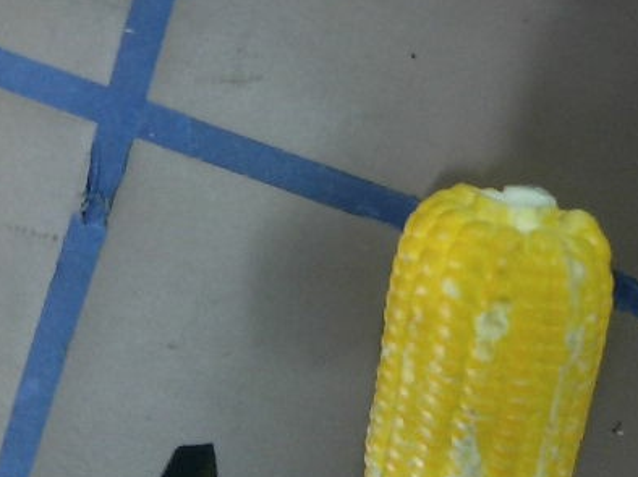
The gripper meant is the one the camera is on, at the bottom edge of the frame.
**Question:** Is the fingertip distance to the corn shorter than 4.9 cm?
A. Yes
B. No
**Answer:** A.

